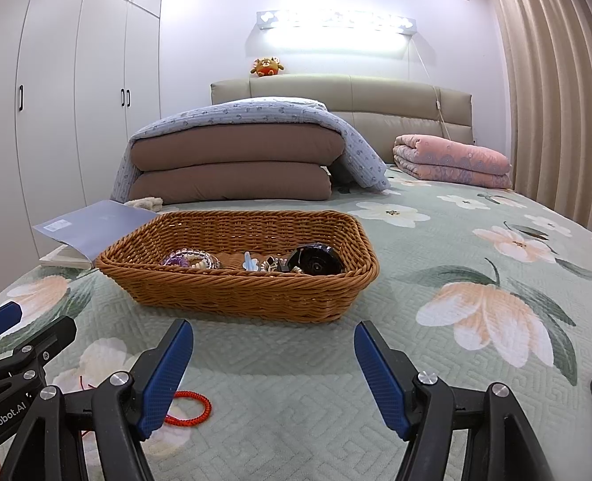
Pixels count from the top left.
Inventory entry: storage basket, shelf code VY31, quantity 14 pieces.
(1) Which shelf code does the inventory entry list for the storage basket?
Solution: Shelf code VY31
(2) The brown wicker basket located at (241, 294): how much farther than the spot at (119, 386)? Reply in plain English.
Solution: The camera's distance to the brown wicker basket located at (241, 294) is greater than its distance to the spot at (119, 386) by 17 cm.
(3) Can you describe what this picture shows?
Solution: A gripper with open jaws faces a woven basket of small items on a bed with a floral cover, with folded bedding, a padded headboard, white wardrobes and a curtain behind.
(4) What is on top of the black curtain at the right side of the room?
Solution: The curtain at the right is beige rather than black, and nothing can be seen on top of it.
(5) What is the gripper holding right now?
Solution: The gripper isn't holding anything; its jaws are open and empty.
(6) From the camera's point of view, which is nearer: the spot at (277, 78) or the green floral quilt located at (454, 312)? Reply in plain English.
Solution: Of the spot at (277, 78) and the green floral quilt located at (454, 312), the lower depth value goes to the green floral quilt located at (454, 312).
